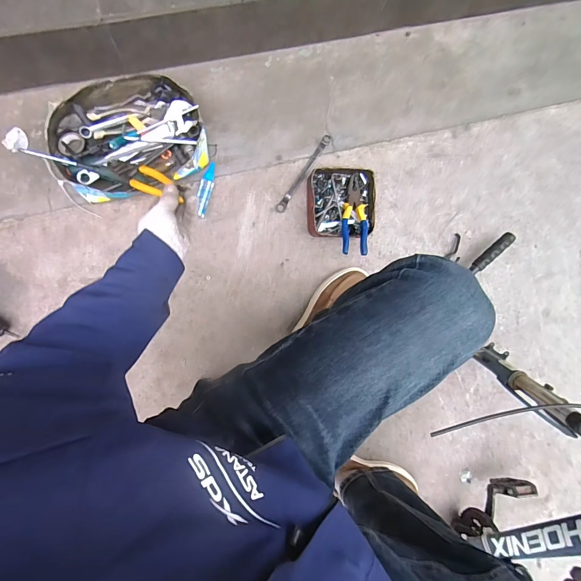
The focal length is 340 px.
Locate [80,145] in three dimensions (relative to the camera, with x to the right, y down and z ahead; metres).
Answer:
(-0.450, -0.312, 0.730)

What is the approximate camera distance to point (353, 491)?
27.89 inches

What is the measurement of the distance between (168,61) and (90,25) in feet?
0.557

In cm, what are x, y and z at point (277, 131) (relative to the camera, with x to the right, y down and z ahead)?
(-3.0, -38.0, 81.4)

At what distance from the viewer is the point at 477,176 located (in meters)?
0.891

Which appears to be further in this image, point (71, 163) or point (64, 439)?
point (71, 163)

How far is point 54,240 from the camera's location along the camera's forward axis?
0.744m

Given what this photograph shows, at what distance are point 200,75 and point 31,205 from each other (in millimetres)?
475

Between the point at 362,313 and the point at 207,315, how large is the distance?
51.3 centimetres

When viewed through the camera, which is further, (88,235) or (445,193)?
(445,193)

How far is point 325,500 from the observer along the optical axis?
0.859ft

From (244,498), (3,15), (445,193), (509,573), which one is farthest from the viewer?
(445,193)

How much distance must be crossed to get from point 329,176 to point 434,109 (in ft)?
1.123

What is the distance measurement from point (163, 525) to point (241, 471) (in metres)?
0.064

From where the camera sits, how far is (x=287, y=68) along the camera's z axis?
0.817 meters

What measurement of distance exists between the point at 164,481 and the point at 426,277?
30.0cm

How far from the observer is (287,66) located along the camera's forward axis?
2.679 feet

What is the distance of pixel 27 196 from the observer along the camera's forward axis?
0.734m

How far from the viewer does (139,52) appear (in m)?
0.713

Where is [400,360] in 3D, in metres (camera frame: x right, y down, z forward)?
(0.114, 0.072, 0.351)

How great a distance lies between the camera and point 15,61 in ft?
2.131

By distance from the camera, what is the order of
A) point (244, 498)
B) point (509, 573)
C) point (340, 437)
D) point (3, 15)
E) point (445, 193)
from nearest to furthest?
point (244, 498), point (340, 437), point (509, 573), point (3, 15), point (445, 193)

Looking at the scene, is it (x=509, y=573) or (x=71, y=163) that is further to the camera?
(x=71, y=163)
